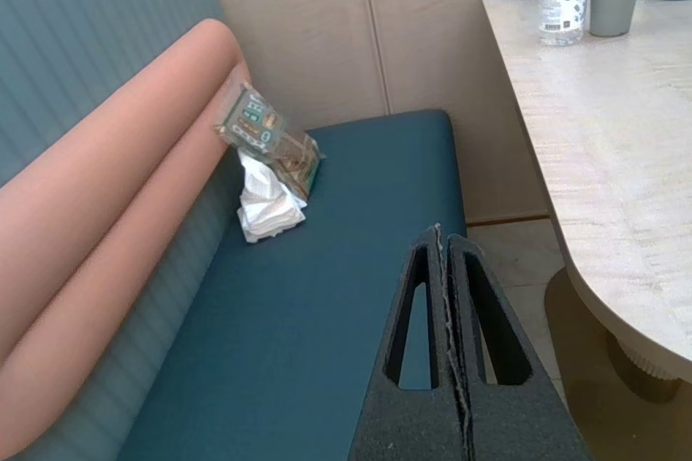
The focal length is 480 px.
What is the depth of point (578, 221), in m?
0.430
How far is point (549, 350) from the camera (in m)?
1.299
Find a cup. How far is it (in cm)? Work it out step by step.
Pixel: (617, 18)
Edges: (590, 16), (631, 16)
Apparent size = 631 − 590 = 41 px
Real size ≈ 6.5 cm
Distance = focal length × real size / apparent size = 480 × 6.5 / 41 = 76.1 cm
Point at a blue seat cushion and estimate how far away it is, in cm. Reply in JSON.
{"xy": [237, 442], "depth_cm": 69.7}
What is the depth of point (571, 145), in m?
0.534
